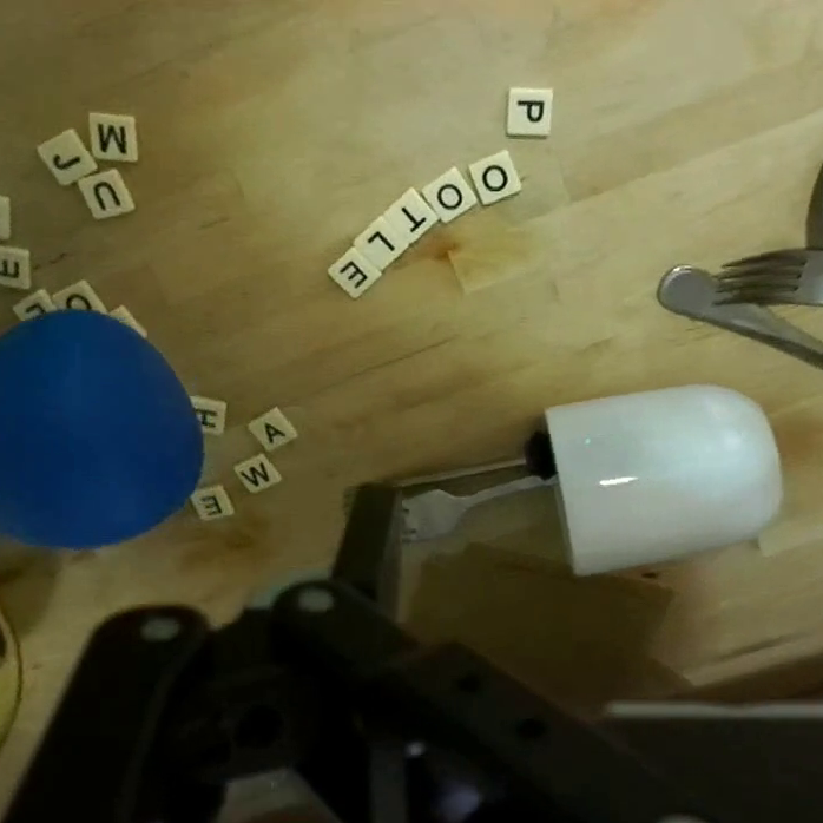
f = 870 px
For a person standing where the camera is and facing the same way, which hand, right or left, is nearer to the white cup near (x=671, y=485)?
right
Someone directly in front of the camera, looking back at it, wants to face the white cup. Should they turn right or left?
left
